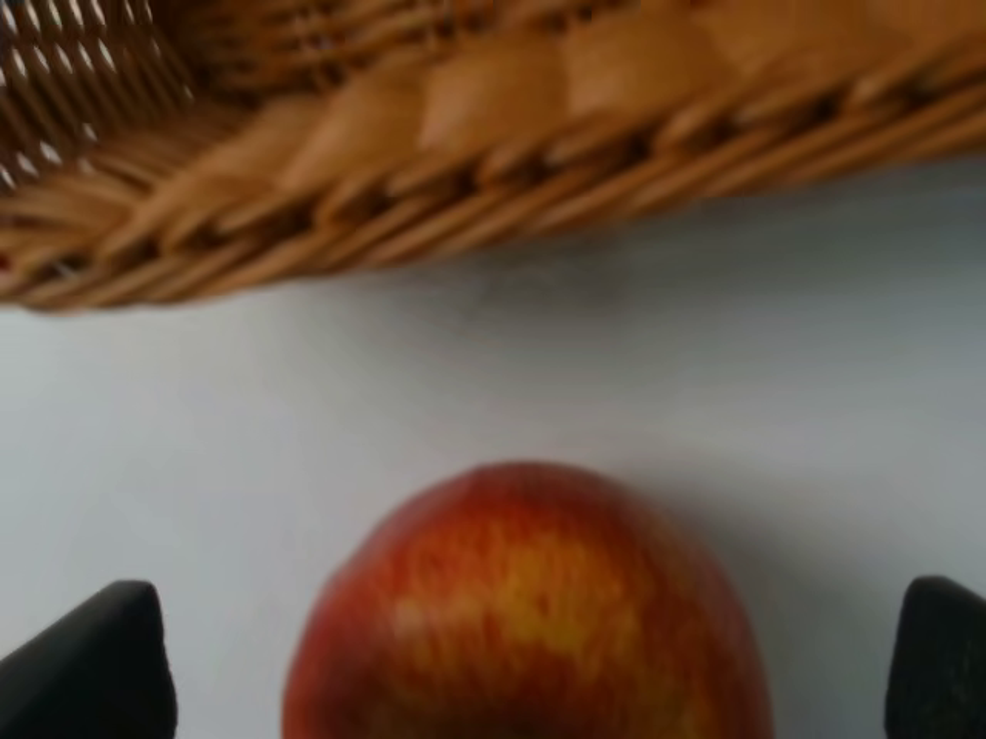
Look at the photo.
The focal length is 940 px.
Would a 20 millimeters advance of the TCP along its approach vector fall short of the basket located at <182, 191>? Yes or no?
Yes.
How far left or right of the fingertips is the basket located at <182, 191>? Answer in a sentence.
Centering the tool tip on the basket located at <182, 191> calls for a sideways translation of 4.9 centimeters left.
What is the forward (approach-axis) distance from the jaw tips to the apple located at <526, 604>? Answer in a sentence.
Depth-wise, along the approach, the apple located at <526, 604> lies in front of the fingers by 0.7 centimeters.
